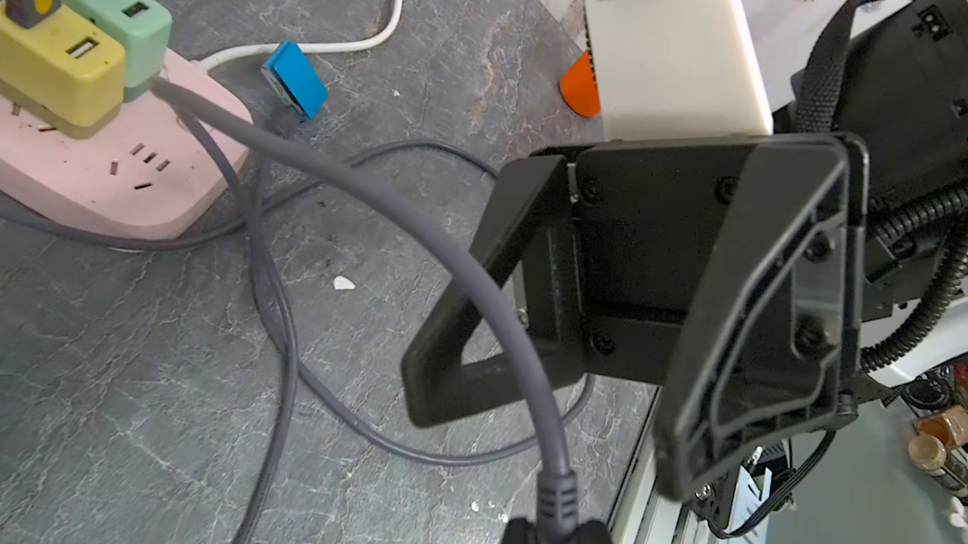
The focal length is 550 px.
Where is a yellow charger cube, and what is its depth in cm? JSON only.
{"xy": [58, 61], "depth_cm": 22.2}
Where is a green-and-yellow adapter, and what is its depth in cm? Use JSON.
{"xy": [129, 16], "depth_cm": 24.8}
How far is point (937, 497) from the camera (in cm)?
70.2
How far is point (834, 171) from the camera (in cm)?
12.1
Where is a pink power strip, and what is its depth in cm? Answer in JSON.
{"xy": [129, 181], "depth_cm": 26.0}
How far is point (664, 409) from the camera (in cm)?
9.4
